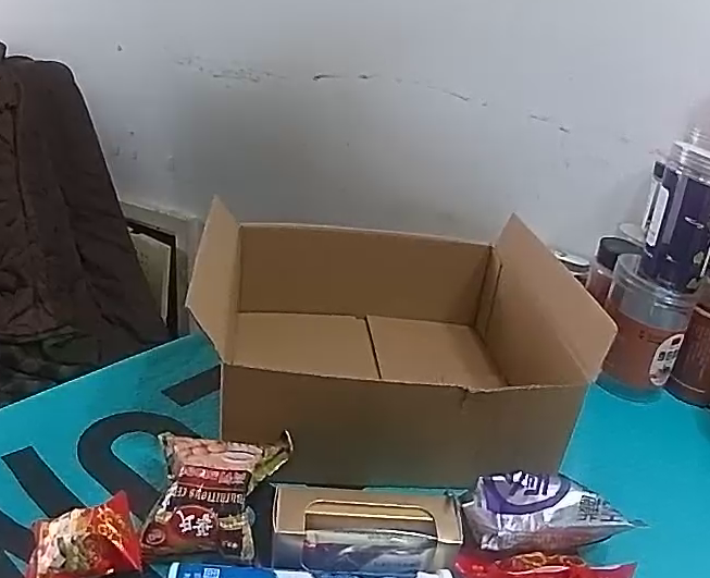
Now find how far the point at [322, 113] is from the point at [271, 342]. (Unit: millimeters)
About 462 millimeters
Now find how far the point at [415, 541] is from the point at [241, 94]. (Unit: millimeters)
About 808 millimeters
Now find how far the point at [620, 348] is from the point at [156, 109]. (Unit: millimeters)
About 856 millimeters
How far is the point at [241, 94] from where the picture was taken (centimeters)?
About 98.6 centimeters
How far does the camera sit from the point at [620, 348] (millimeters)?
About 560 millimeters
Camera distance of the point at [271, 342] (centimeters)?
About 56.4 centimeters
